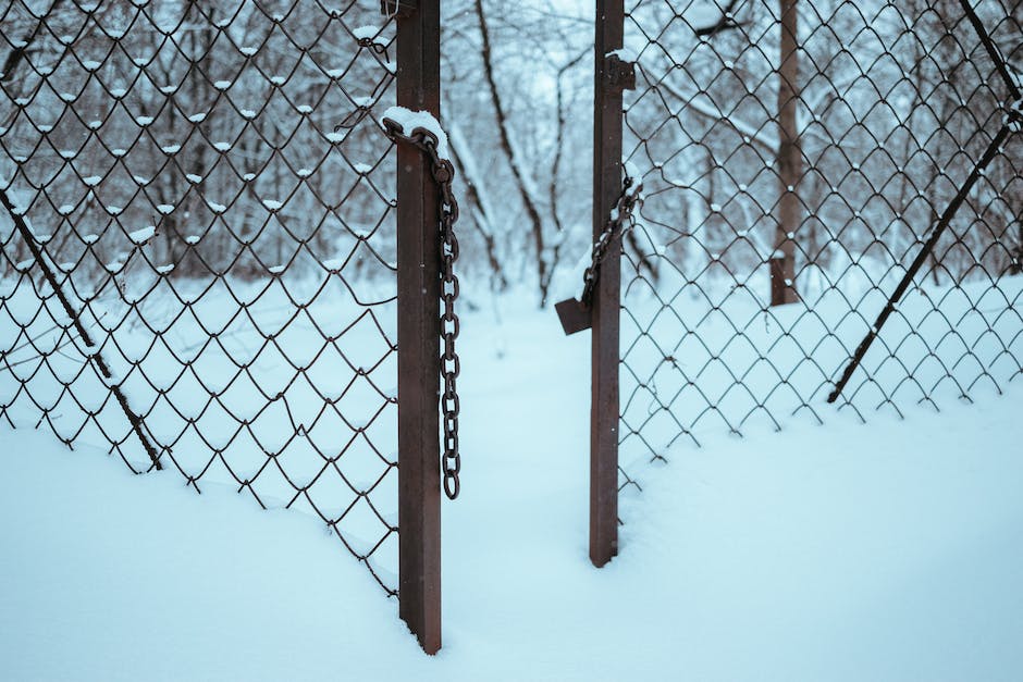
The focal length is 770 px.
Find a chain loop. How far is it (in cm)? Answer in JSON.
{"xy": [448, 290], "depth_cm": 95.8}
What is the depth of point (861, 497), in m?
1.288
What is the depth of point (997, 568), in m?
1.172
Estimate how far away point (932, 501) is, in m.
1.286
